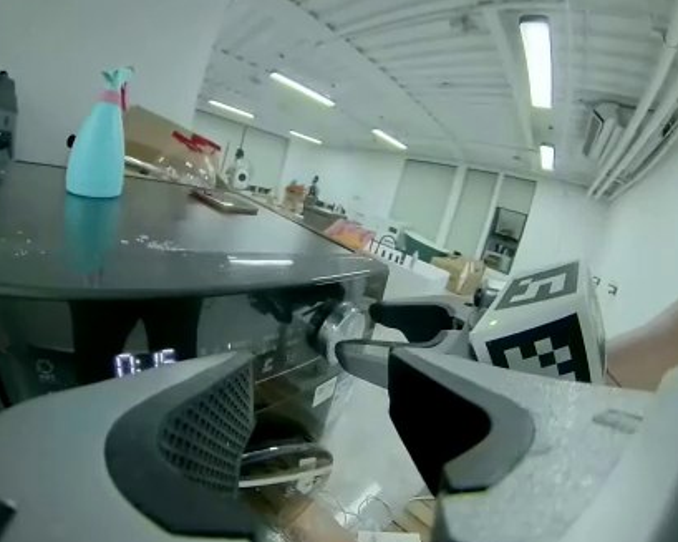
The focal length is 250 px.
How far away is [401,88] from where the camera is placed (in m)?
2.951

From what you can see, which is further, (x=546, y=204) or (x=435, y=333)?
(x=546, y=204)

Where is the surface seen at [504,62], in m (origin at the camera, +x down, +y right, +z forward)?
(-1.712, 1.476, 1.456)

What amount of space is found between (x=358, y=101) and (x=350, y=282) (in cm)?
465.5

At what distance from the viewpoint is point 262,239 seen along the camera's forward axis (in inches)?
11.96

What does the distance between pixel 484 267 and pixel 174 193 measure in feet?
17.054

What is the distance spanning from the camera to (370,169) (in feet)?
16.546

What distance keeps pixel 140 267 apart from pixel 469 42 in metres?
2.899

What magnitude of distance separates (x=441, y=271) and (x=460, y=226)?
7.409 feet

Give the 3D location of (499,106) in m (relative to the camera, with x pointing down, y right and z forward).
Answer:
(-2.067, 2.181, 2.532)

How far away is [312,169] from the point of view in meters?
5.497

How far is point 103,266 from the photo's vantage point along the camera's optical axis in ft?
0.425

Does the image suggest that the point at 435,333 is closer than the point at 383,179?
Yes

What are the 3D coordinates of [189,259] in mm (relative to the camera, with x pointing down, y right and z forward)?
(-6, -121, 186)

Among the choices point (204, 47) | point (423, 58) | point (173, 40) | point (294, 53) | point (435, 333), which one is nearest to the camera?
point (435, 333)

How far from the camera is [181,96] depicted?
1202mm

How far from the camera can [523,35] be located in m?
0.960

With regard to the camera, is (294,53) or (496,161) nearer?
(294,53)

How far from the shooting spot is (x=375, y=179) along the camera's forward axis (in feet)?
16.553

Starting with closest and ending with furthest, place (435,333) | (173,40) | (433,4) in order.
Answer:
(435,333), (173,40), (433,4)

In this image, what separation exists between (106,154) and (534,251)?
5784 millimetres

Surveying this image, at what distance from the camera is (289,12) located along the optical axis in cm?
162.3

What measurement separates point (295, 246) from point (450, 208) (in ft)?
16.845
